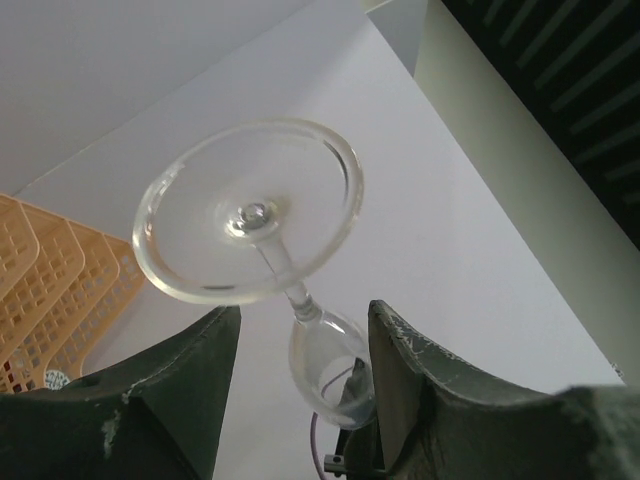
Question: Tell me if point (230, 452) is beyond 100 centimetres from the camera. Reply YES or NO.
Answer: NO

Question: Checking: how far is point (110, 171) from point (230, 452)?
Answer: Going straight from point (110, 171) to point (230, 452) covers 59.0 centimetres.

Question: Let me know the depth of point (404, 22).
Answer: From the look of it, point (404, 22) is 106.4 centimetres from the camera.

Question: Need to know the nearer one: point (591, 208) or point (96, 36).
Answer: Between point (591, 208) and point (96, 36), the one that comes first in depth is point (96, 36).

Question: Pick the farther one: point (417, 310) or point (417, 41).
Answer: Of point (417, 310) and point (417, 41), the one with the larger depth is point (417, 41).

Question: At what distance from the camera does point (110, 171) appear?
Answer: Looking through the camera, point (110, 171) is about 78.0 centimetres away.

